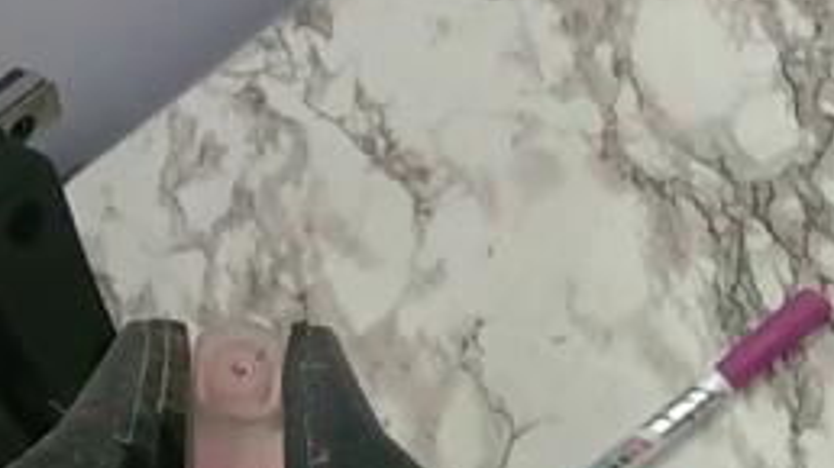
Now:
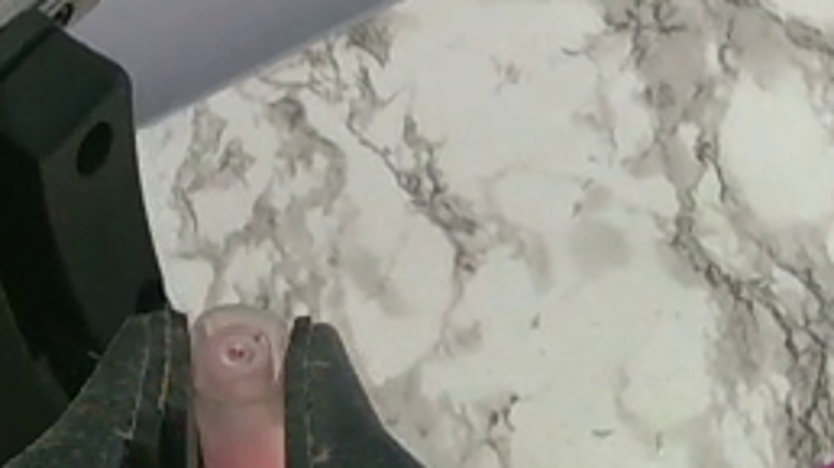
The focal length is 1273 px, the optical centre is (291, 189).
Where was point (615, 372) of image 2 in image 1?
[564, 283]
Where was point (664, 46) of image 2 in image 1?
out of view
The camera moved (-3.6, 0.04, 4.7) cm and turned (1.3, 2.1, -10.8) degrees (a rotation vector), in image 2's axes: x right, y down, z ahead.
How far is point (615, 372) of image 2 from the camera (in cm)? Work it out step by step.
In image 1: (564, 283)
Lens distortion: small
Corrected for the turn = (564, 283) rotated by (-1.3, -2.1, 10.8) degrees = (491, 356)
Parallax in x = 491 - 615 = -124 px
Pixels from centre = 491 - 291 = 200 px
Depth = (focal length * move right - pixels from centre * move ahead) / parallax = (1273 * (-3.6) - 200 * 4.7) / (-124) = (-4582.8 - 940) / (-124) = -5522.8 / (-124) = 44.5 cm
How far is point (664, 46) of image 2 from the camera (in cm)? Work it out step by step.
In image 1: out of view, so can't triangulate
Depth by eye ~ 53.9 cm
